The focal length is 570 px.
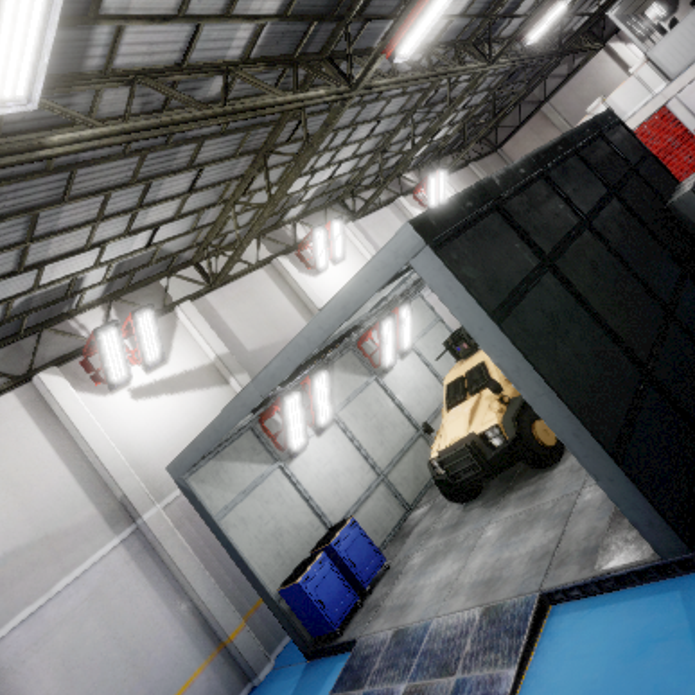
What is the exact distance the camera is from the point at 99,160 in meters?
9.39

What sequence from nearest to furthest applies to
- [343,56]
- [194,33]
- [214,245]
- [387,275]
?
1. [387,275]
2. [194,33]
3. [343,56]
4. [214,245]

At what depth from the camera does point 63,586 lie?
11.5 meters

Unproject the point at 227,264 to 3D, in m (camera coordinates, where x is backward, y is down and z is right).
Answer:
(-15.95, -2.40, -3.40)

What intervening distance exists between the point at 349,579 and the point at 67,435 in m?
6.73

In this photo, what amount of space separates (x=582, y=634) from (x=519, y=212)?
506cm

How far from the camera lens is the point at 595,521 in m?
7.76

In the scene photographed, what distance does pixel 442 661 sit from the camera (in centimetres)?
782

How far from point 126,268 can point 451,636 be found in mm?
10866

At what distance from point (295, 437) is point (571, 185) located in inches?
300

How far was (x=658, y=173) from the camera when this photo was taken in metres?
12.6

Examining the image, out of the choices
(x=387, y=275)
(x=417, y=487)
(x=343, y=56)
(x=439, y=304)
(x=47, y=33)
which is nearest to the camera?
(x=47, y=33)

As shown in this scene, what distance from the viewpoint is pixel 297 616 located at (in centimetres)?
1133

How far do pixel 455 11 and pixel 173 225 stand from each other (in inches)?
365

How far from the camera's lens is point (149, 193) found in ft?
38.3

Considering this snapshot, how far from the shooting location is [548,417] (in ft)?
20.3

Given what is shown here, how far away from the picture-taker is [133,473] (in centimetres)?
1296

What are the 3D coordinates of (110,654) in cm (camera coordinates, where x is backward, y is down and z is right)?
(-1145, 567, -447)

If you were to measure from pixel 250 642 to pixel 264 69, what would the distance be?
11.6m

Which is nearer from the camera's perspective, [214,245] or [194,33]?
[194,33]

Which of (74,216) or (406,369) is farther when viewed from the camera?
(406,369)

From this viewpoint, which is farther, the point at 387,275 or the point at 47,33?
the point at 387,275

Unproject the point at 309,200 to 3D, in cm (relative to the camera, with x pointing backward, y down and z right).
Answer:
(-1963, -523, -133)
